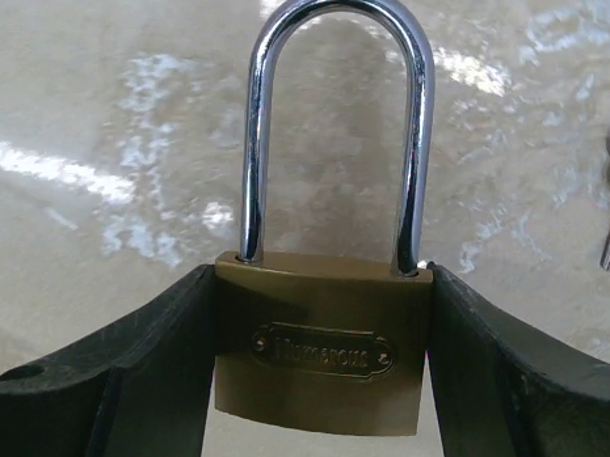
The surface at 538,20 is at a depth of 6.4 in.
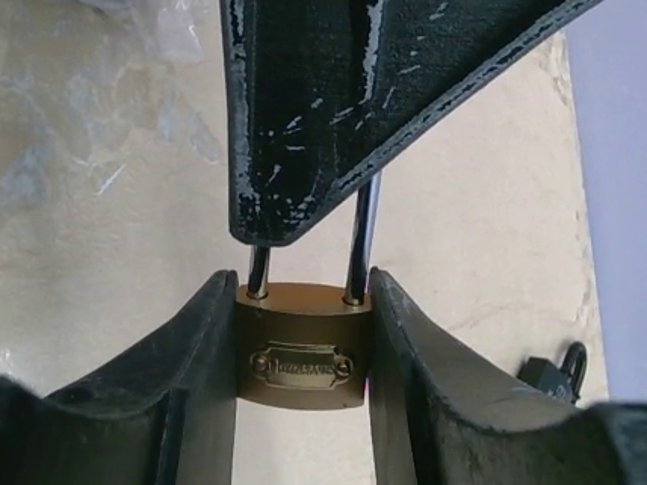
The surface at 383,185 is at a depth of 14.9 in.
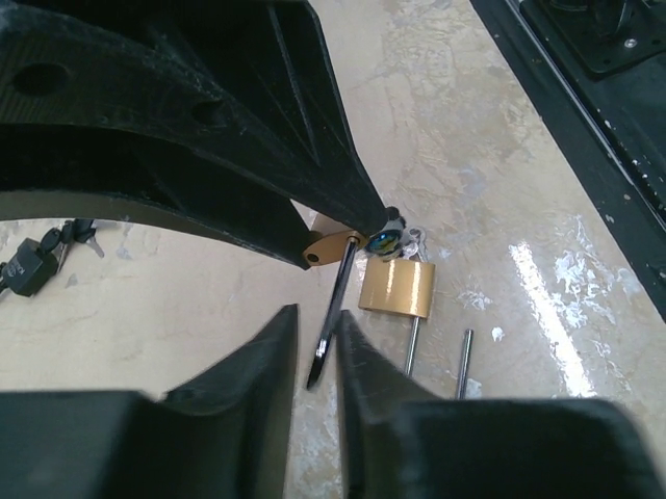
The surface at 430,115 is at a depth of 15.8 in.
